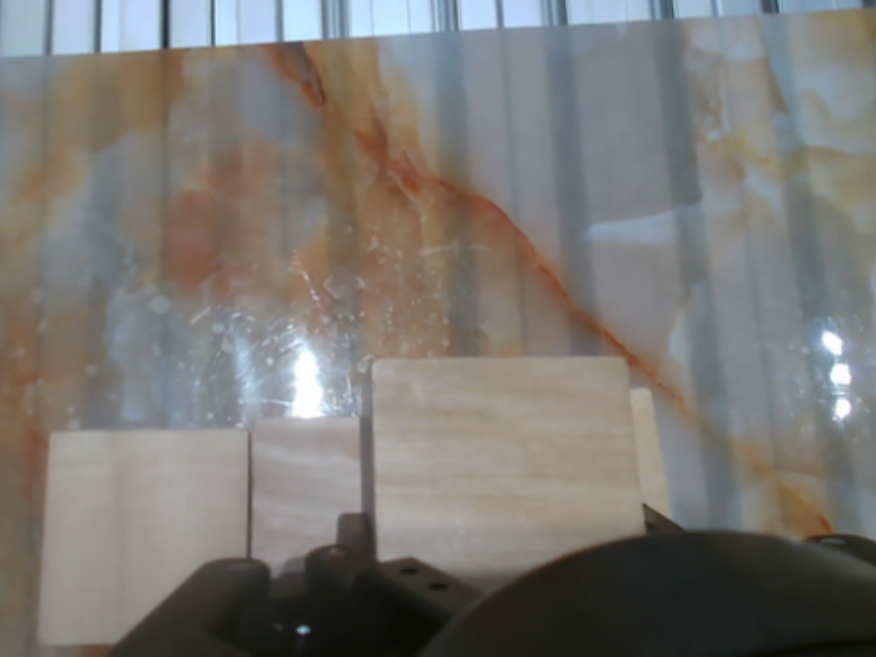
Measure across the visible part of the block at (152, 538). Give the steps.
Physical span ≈ 5.8 cm
Endpoints: (44, 538), (247, 538)
Span in the image = 247 - 44 = 203 px
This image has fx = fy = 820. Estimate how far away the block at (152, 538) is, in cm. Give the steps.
Distance from the camera = focal length × physical span / span in the image = 820 × 5.8 / 203 = 23.4 cm
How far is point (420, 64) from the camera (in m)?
0.333
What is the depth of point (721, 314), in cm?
31.8
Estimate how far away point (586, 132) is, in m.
0.330
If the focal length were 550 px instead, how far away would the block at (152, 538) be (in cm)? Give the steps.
Distance from the camera = focal length × physical span / span in the image = 550 × 5.8 / 203 = 15.7 cm
